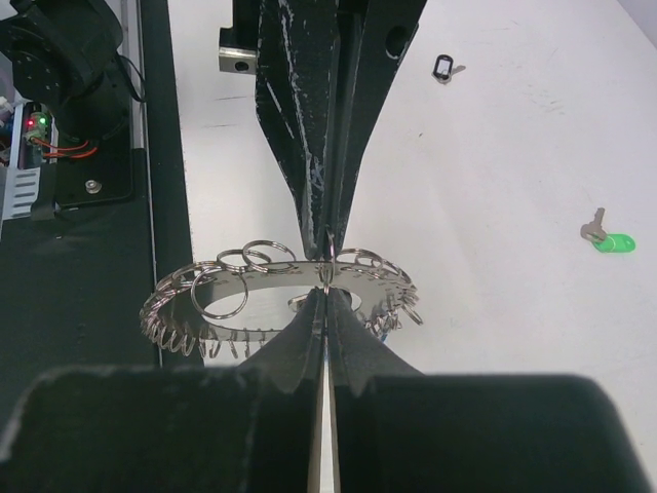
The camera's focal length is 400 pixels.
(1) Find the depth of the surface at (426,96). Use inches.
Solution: 19.7 inches
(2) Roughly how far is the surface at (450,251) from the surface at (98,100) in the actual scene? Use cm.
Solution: 36.8 centimeters
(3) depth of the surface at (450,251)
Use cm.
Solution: 40.8 centimeters
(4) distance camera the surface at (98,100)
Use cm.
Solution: 36.9 centimeters
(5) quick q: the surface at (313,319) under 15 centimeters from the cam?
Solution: Yes
